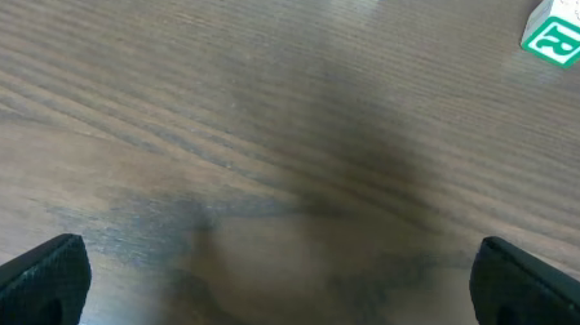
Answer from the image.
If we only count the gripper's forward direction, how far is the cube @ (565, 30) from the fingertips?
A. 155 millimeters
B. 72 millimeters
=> A
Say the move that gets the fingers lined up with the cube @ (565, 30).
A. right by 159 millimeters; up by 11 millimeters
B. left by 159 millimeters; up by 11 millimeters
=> A
